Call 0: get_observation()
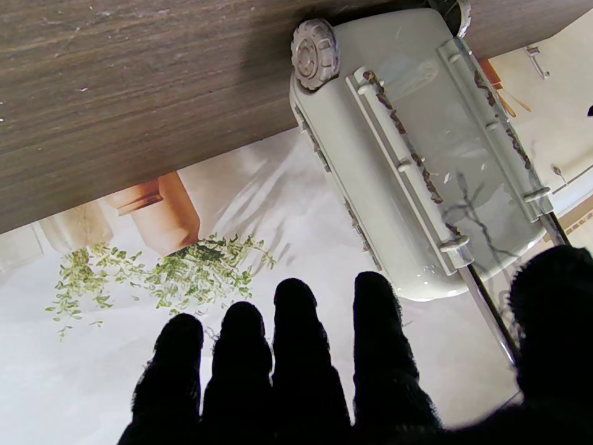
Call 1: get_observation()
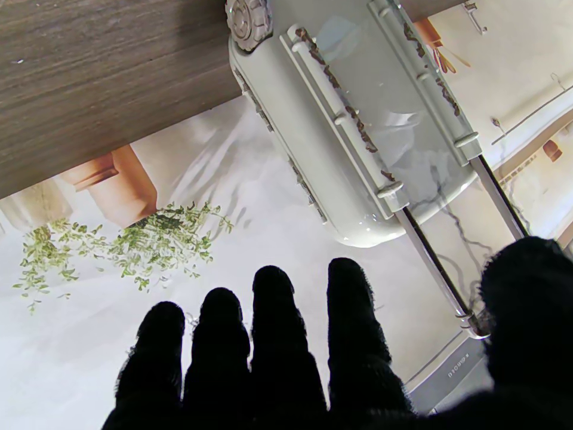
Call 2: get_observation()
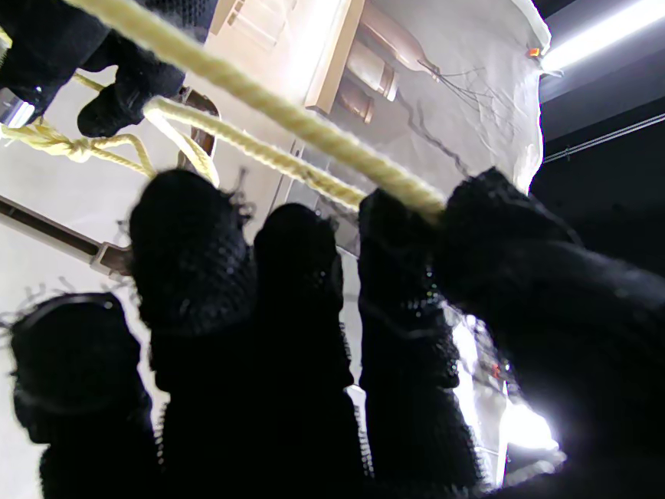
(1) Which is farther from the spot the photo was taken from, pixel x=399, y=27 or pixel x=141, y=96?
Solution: pixel x=399, y=27
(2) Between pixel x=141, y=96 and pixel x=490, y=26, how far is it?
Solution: 94.2 cm
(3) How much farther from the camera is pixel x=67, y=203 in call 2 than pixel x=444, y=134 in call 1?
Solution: 7.8 cm
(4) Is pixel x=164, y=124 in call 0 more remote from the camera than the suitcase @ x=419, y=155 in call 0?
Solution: yes
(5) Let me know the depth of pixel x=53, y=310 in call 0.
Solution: 40.4 cm
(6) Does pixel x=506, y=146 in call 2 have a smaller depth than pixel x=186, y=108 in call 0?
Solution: no
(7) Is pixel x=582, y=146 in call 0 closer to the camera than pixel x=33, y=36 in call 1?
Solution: no
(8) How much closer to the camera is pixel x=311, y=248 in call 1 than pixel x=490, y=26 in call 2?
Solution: 39.3 cm
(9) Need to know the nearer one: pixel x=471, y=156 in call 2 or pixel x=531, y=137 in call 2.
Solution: pixel x=471, y=156 in call 2
